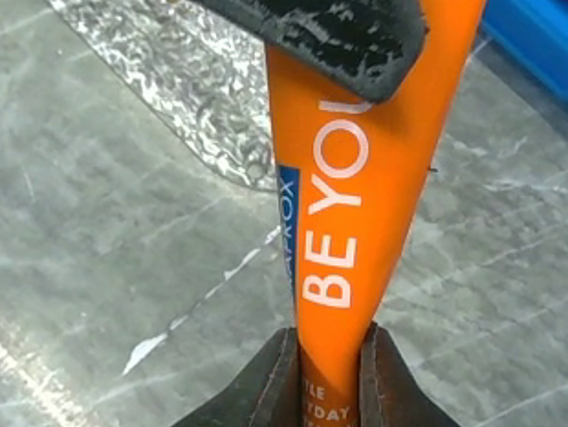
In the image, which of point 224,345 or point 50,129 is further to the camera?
point 50,129

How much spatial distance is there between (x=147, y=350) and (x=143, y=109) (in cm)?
12.5

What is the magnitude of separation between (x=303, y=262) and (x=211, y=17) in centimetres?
29.7

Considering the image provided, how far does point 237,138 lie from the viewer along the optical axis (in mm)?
383

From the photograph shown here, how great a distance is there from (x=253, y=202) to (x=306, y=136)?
0.253m

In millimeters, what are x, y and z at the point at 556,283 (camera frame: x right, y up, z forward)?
(142, -36, 363)

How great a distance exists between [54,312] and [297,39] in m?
0.293

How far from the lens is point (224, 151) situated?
0.381 meters

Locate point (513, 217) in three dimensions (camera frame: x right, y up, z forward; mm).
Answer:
(122, -2, 372)

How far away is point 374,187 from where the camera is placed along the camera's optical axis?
0.123 metres

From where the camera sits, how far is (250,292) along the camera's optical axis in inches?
14.34

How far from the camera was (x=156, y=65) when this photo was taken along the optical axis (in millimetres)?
392

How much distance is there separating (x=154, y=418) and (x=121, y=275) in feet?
0.237

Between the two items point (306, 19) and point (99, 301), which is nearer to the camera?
point (306, 19)

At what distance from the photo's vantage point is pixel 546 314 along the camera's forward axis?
14.16 inches

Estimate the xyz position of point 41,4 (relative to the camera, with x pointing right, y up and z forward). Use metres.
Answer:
(-0.128, 0.110, 0.403)

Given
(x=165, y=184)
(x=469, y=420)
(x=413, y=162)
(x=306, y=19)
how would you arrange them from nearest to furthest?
1. (x=306, y=19)
2. (x=413, y=162)
3. (x=469, y=420)
4. (x=165, y=184)

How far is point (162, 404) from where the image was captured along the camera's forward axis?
0.352m

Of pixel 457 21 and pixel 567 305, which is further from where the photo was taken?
pixel 567 305

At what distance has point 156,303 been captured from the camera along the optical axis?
1.193ft

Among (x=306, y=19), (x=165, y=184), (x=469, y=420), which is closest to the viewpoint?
(x=306, y=19)

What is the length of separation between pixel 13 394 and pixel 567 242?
0.946 feet

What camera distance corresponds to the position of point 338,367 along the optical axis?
0.127 meters
